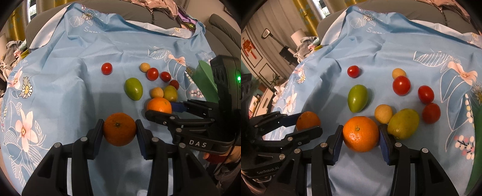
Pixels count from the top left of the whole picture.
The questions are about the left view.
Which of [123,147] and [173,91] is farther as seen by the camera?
[173,91]

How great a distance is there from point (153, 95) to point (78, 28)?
0.427m

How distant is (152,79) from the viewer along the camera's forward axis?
209 millimetres

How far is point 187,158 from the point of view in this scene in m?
0.048

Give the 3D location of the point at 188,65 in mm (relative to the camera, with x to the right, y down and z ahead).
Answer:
(306, -150, 314)

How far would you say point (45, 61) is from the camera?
0.642 feet

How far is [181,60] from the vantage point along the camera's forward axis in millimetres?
268

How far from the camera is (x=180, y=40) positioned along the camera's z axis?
16.21 inches

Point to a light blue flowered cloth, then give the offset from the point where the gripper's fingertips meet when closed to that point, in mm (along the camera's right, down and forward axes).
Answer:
(60, 75), offset (-125, -83, 26)

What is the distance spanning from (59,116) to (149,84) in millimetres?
205

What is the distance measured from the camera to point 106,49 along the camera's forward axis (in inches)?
8.50

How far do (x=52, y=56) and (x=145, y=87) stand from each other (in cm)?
29.6

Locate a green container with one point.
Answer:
(205, 84)

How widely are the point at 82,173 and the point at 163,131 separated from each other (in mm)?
156

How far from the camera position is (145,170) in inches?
4.36

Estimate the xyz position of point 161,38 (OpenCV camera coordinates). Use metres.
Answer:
(0.239, -0.354, 0.419)

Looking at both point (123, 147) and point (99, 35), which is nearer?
point (123, 147)

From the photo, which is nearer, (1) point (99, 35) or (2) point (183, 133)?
(2) point (183, 133)

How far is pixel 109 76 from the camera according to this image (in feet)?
0.675
